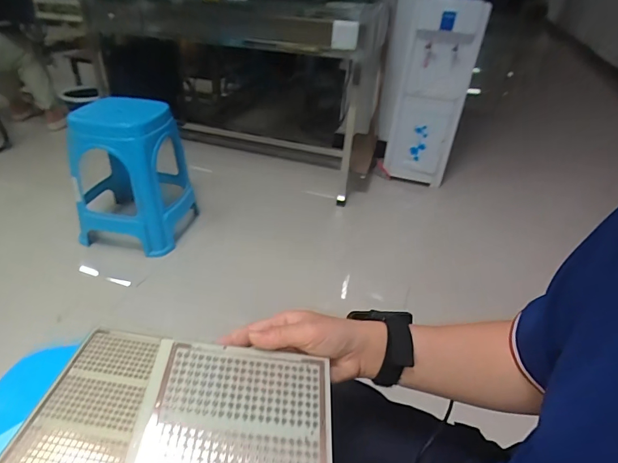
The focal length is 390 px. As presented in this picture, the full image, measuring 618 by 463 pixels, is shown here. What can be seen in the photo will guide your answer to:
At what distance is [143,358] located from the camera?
47.1 centimetres

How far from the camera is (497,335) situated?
40.3 cm

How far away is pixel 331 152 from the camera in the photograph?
1.76m

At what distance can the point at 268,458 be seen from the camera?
299mm

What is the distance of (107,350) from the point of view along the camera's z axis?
47.6 centimetres

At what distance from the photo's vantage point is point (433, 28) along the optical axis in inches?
57.58

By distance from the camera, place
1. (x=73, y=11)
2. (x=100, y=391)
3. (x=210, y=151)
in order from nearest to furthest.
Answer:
1. (x=100, y=391)
2. (x=73, y=11)
3. (x=210, y=151)

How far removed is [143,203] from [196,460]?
1.11 meters

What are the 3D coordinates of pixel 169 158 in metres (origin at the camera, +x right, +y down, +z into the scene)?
(-0.501, -0.262, 1.375)

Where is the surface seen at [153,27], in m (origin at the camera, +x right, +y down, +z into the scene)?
(-0.604, -0.794, 1.492)

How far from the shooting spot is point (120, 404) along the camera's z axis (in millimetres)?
424

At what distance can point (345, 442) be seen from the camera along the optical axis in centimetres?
46.5

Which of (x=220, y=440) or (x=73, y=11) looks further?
(x=73, y=11)

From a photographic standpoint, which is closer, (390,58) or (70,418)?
(70,418)

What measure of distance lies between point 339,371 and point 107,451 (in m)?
0.25

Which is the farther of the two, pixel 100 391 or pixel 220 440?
pixel 100 391

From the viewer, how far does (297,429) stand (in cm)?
31.8

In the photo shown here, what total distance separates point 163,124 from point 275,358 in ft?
3.32

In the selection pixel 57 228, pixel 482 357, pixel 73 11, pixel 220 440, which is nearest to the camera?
pixel 220 440

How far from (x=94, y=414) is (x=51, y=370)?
95mm

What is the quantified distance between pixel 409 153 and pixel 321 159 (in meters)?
0.38

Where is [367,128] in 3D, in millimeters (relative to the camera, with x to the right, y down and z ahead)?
(272, -484, 1861)

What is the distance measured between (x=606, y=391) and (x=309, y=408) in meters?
0.20
